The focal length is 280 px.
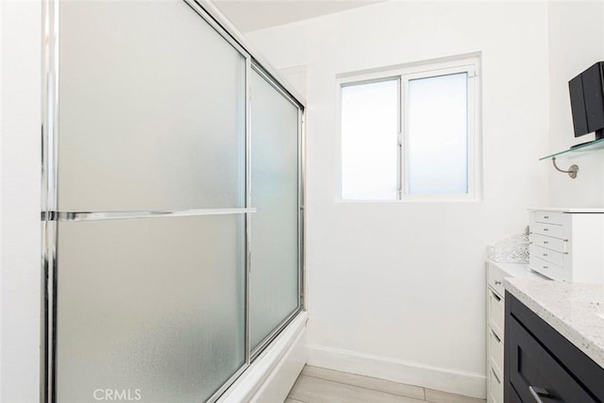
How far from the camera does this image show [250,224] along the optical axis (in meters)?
1.43

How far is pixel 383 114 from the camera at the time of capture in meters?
2.11

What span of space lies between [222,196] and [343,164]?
1.21 metres

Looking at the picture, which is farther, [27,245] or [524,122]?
[524,122]

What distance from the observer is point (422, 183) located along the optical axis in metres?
2.00

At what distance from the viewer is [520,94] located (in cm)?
170

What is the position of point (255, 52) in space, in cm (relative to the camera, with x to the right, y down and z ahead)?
(-23, -74, 142)

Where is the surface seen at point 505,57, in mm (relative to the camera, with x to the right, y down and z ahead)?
(1232, -875, 1726)

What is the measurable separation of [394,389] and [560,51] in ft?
7.22

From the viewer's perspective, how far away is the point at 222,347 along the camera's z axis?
1208mm

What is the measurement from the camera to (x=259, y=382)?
4.36 ft

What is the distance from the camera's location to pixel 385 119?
2100 mm

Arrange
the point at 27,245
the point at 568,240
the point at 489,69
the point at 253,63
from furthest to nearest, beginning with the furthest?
the point at 489,69, the point at 253,63, the point at 568,240, the point at 27,245

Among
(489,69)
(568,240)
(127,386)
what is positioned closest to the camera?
(127,386)

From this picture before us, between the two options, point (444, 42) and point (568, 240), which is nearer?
point (568, 240)

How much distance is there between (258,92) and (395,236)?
1277 millimetres

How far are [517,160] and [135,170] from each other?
6.51 ft

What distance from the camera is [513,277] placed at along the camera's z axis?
1278mm

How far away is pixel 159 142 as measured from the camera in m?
0.89

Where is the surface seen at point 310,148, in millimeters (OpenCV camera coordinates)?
(61, -400, 2156)

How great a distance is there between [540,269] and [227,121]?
1530mm

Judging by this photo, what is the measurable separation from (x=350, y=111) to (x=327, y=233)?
3.10 ft

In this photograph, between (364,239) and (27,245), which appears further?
(364,239)
